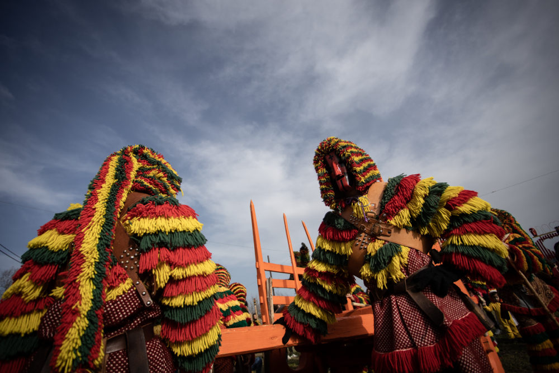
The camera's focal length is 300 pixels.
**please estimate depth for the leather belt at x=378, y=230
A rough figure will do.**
About 139 centimeters from the camera.

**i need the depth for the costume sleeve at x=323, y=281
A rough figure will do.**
That's 151 centimeters.

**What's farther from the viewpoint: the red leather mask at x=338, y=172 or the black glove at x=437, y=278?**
The red leather mask, it's more distant.

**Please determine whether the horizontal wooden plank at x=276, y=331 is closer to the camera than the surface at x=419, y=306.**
no

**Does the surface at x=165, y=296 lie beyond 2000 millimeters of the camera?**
no

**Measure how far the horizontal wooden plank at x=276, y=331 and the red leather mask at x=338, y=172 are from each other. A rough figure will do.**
The distance is about 89 centimeters.

